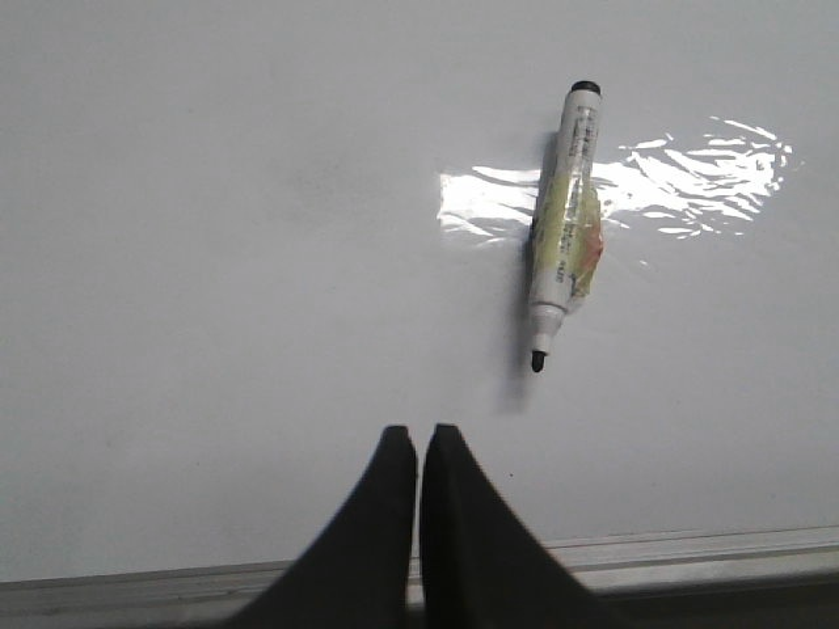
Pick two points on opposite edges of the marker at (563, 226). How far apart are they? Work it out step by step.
True span ≈ 2.7 cm
Opposite edges: (533, 224), (600, 229)
Span in the image = √((600 − 533)² + (229 − 224)²) = 67 px
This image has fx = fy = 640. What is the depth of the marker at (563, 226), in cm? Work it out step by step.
Depth = focal length × true span / span in the image = 640 × 2.7 / 67 = 25.8 cm
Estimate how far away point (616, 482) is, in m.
0.248
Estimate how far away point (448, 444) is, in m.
0.103
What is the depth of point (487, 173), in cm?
29.3
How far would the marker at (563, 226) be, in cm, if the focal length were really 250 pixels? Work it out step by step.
Depth = focal length × true span / span in the image = 250 × 2.7 / 67 = 10.1 cm
